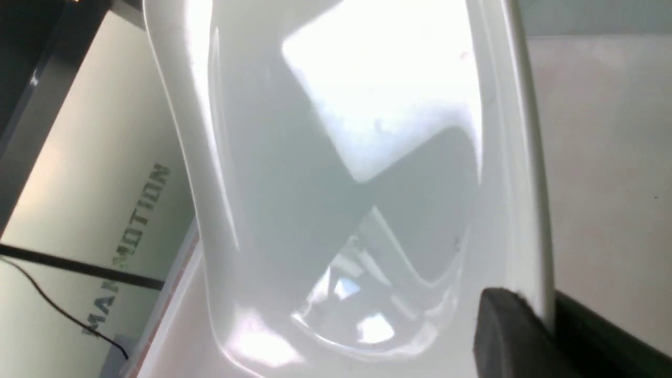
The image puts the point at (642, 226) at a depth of three hundred millimetres.
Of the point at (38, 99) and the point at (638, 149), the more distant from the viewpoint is the point at (38, 99).
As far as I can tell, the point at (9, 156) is nine hundred forty-nine millimetres from the camera.
